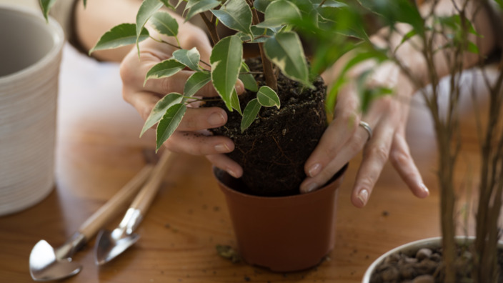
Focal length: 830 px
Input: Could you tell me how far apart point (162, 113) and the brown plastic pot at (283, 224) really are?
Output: About 16cm apart.
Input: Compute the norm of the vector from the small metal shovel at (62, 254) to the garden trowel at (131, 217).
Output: Just about 8cm.
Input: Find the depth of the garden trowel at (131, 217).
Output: Close to 84cm.
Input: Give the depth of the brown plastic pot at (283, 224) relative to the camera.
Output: I'd estimate 74cm.
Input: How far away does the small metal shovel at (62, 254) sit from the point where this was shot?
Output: Around 80cm.
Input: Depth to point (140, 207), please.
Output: Point (140, 207) sits about 85cm away.
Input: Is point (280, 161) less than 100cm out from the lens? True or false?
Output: true
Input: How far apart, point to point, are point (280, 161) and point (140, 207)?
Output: It's about 20cm.
